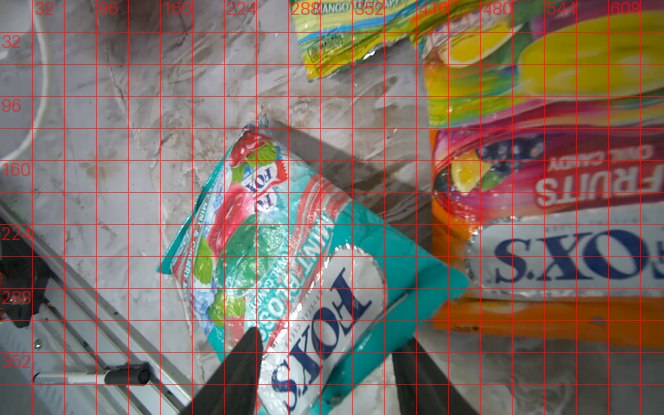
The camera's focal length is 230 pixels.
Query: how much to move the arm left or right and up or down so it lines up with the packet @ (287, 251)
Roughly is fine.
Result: Left: 2 centimeters, then up: 2 centimeters
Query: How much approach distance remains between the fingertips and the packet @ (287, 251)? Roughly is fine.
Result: 3 centimeters
